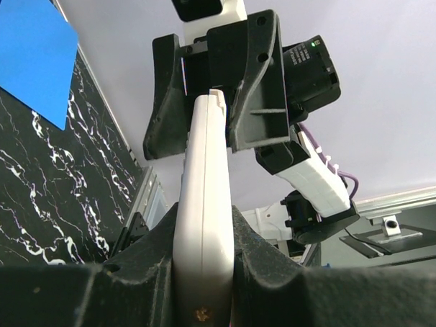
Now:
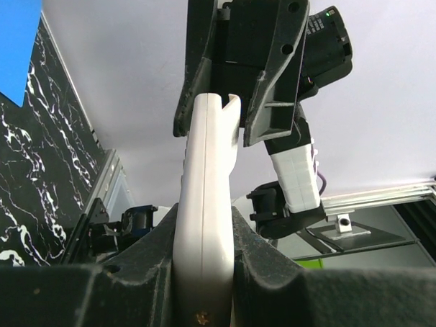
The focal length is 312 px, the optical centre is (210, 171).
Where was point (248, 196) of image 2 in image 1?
[282, 202]
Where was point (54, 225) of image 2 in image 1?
[97, 237]
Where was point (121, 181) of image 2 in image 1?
[159, 196]
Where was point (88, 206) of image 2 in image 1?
[129, 220]
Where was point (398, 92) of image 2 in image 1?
[435, 82]
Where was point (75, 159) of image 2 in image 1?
[114, 176]
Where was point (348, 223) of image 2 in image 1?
[396, 225]
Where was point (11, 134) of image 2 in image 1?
[55, 154]
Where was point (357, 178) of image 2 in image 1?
[401, 176]
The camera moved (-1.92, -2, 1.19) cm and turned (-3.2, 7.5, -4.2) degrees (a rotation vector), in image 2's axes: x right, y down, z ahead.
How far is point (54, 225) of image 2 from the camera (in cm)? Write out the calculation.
Match in image 1: (97, 237)
Lens distortion: small
Corrected for the turn = (97, 237) rotated by (3.2, -7.5, 4.2) degrees = (45, 212)
Disparity in y = 212 - 225 = -13 px
Pixels from centre = 212 - 171 = 41 px
Depth = (focal length * move down - pixels from centre * move ahead) / disparity = (312 * (-2) - 41 * 1.19) / (-13) = (-624 - 48.79) / (-13) = -672.79 / (-13) = 51.8 cm
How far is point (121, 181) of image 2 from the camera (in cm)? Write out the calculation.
Match in image 1: (159, 196)
Lens distortion: small
Corrected for the turn = (159, 196) rotated by (3.2, -7.5, 4.2) degrees = (115, 174)
Disparity in y = 174 - 181 = -7 px, too small to triangulate
Estimated depth ≈ 87.1 cm
